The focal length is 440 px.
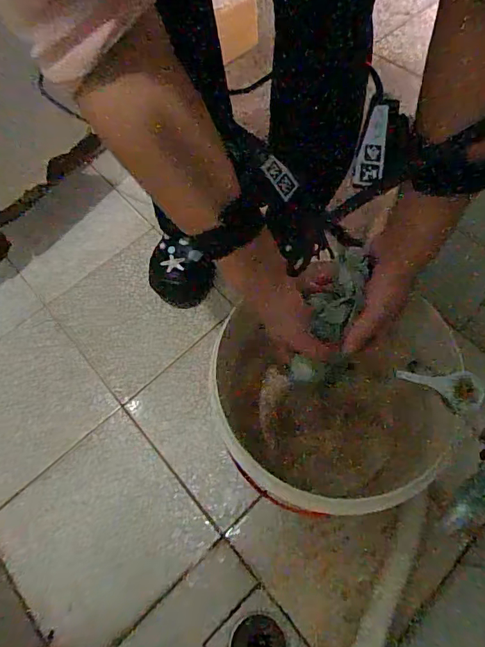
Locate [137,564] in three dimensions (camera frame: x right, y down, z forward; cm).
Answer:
(-14.8, 33.7, 66.1)

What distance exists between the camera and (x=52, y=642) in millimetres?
628

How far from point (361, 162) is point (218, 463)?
1.715ft

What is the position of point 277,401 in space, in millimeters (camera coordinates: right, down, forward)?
(35, 75, 443)

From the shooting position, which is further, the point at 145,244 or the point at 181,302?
the point at 145,244

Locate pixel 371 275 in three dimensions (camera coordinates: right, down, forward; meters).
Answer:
(0.117, -0.045, 0.394)

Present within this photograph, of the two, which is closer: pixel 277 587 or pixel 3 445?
pixel 277 587

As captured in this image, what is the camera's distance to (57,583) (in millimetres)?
661

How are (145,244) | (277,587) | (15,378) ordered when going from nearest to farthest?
(277,587) < (15,378) < (145,244)

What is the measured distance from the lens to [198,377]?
2.485 feet

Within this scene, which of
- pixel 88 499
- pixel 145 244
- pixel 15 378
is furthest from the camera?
pixel 145 244

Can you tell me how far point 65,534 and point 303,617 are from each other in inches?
13.92

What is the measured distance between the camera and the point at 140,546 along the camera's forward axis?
0.672 metres

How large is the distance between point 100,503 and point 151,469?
3.42 inches

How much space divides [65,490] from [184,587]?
22.7 centimetres

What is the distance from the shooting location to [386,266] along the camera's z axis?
385mm

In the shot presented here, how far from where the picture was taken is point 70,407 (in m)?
0.756

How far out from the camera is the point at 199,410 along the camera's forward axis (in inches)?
29.08

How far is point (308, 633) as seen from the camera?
1.993 feet

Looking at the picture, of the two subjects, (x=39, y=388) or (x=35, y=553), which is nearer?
(x=35, y=553)

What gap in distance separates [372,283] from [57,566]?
1.973ft

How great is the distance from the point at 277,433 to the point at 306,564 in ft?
1.008

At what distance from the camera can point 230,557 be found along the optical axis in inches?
25.75
